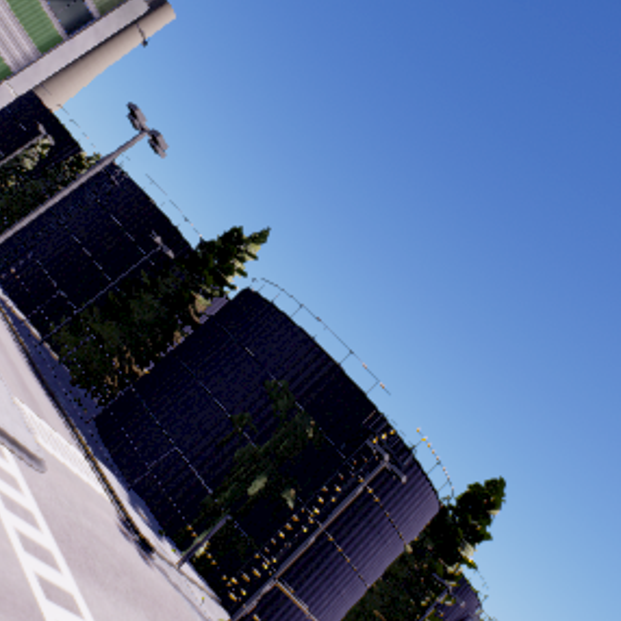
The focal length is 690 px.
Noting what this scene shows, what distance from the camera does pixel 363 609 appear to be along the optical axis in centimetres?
5126

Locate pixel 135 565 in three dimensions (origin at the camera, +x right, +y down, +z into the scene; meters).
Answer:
(-6.45, 8.92, 27.44)

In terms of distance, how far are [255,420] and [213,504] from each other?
457 centimetres

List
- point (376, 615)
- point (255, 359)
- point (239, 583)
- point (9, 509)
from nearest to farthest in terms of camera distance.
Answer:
point (9, 509) → point (239, 583) → point (255, 359) → point (376, 615)

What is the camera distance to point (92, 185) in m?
54.1

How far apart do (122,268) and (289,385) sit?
18933 millimetres

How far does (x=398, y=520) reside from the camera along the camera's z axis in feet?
136

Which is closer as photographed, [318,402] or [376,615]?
[318,402]

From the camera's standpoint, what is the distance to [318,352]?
39972 millimetres

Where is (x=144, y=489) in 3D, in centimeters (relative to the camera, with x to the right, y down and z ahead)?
(-867, 877, 3808)

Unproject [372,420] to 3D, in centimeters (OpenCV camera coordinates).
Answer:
(326, 546, 3951)

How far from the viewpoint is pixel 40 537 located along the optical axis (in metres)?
19.6

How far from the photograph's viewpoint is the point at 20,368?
1364 inches

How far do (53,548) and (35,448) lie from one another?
5539 mm

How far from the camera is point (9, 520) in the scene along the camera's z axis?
18.4m

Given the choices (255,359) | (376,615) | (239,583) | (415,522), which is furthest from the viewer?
(376,615)

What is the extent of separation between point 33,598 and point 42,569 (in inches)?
69.0

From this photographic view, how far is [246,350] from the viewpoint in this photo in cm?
4089

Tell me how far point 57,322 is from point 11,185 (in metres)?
19.4

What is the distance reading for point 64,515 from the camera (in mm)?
23235

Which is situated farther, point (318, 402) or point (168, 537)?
point (318, 402)

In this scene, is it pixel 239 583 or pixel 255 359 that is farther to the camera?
pixel 255 359

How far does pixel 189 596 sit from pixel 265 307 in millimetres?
16239
